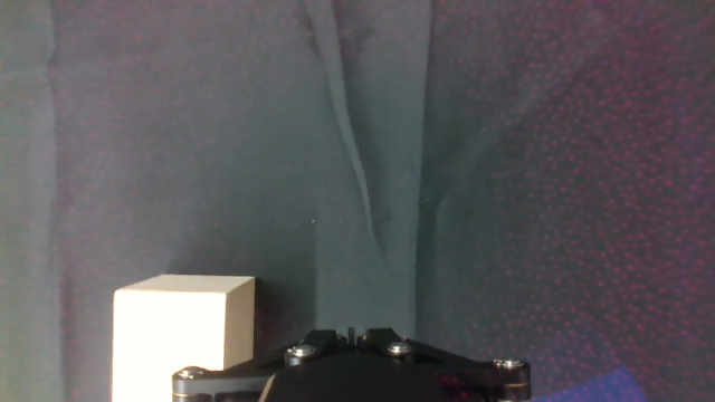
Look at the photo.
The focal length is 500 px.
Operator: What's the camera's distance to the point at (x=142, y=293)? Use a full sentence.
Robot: Relative to the camera, the point at (x=142, y=293) sits at a depth of 26.1 centimeters.
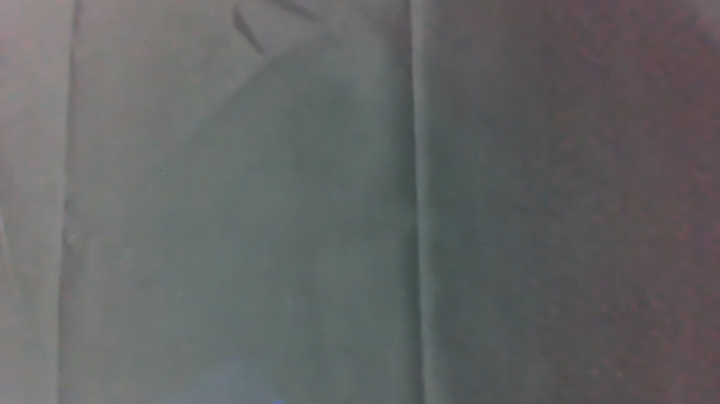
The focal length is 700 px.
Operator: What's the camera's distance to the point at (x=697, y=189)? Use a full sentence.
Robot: Relative to the camera, the point at (x=697, y=189) sits at a depth of 43.9 centimeters.
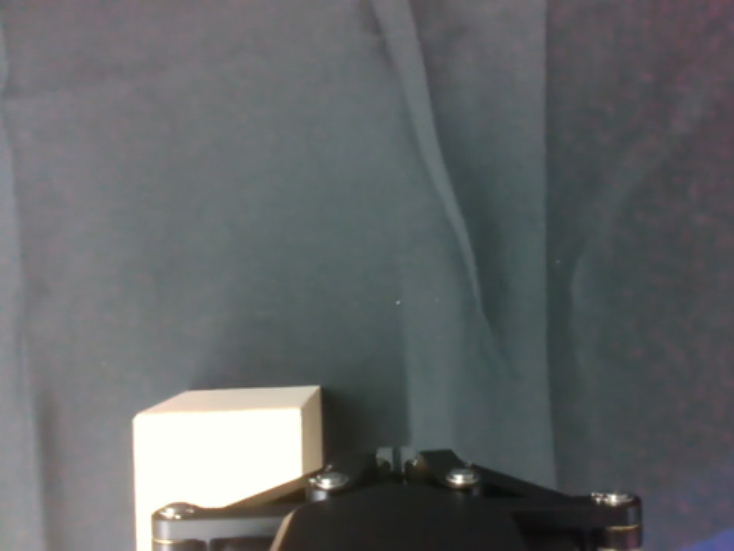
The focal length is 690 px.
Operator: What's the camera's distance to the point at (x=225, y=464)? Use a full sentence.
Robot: Relative to the camera, the point at (x=225, y=464) sits at a depth of 24.8 centimeters.
